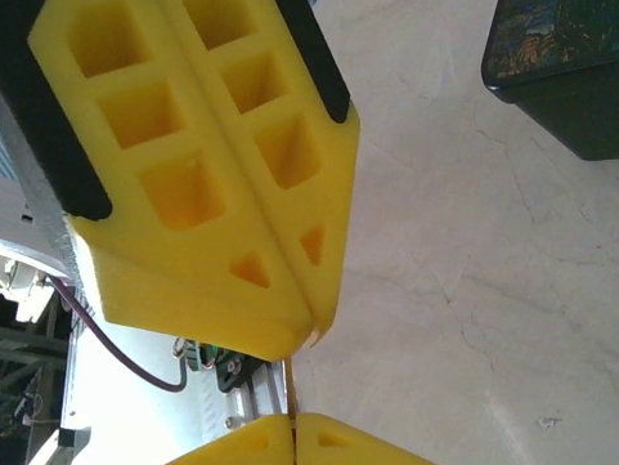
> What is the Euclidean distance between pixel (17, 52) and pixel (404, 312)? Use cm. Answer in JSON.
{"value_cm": 30}
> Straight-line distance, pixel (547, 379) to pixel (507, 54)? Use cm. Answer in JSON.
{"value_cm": 15}
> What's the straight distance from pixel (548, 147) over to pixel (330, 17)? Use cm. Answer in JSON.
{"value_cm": 34}
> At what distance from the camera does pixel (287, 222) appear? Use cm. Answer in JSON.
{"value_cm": 8}
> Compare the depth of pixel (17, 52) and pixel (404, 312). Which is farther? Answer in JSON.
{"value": "pixel (404, 312)"}
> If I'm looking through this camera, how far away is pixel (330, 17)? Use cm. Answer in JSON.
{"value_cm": 55}
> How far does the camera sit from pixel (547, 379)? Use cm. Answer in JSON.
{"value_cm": 25}
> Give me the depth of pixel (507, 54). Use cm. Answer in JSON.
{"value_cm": 22}
